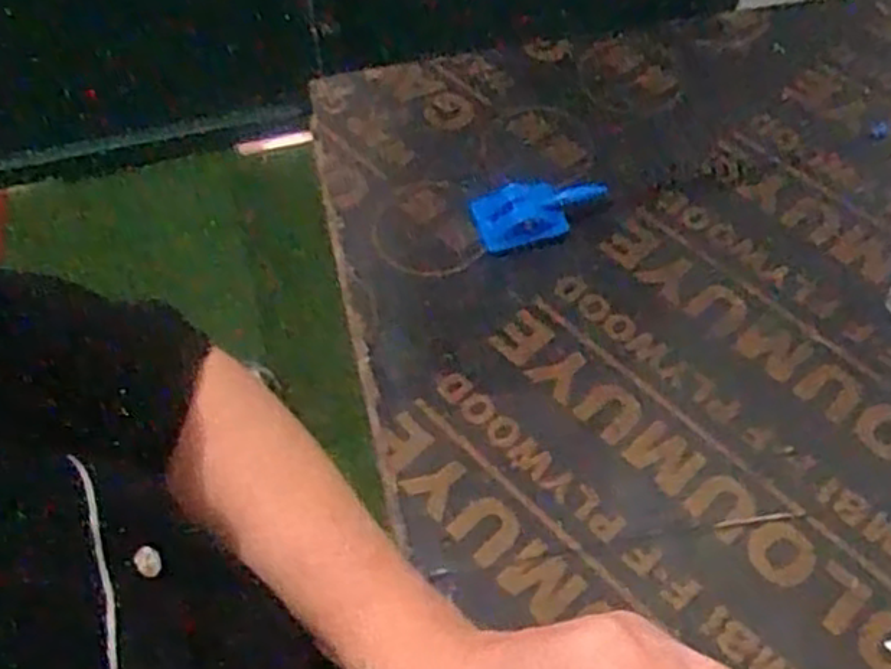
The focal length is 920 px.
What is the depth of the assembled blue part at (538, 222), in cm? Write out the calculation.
Opposite edges: (474, 226), (607, 189)
Real size ~ 7.3 cm
Size in pixels = sqrt((607 - 474)**2 + (226 - 189)**2) = 138 px
Depth = focal length * real size / size in pixels = 920 * 7.3 / 138 = 48.7 cm
